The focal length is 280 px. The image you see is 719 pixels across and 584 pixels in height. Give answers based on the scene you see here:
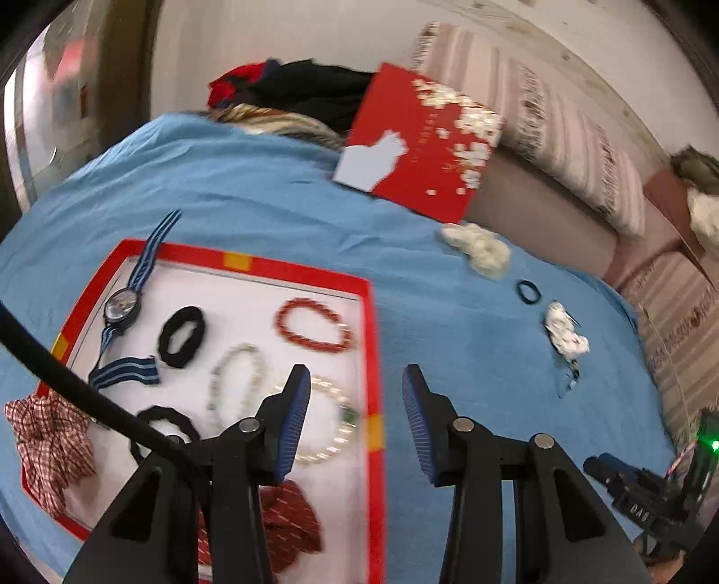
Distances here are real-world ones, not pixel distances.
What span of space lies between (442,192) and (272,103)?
45.0 cm

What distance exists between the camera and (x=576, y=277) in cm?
55.3

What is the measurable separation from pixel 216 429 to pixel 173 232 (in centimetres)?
23.2

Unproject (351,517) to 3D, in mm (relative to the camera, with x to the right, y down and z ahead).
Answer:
(-4, 147, 145)

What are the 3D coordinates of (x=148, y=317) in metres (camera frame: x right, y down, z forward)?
(-0.183, 0.014, 0.191)

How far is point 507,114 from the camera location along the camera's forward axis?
382mm

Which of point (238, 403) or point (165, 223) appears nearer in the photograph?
point (238, 403)

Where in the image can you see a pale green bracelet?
(236, 382)

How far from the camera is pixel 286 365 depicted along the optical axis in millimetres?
207

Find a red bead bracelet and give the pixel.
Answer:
[312,325]

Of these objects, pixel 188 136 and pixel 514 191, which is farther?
pixel 514 191

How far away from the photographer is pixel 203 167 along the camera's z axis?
0.36 metres

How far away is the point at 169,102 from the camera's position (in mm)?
649

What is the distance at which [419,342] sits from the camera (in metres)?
0.27

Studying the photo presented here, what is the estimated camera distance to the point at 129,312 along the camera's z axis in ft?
0.57

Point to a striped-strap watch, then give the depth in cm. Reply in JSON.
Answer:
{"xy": [122, 307], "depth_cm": 17.4}

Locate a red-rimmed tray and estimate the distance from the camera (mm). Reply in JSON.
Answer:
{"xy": [373, 342], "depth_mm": 220}

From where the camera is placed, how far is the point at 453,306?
314 mm

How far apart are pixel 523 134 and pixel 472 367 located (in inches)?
18.08

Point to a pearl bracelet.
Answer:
(335,422)

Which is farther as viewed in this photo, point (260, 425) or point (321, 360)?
point (321, 360)

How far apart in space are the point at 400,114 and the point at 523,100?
0.984ft

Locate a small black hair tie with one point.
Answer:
(528,292)
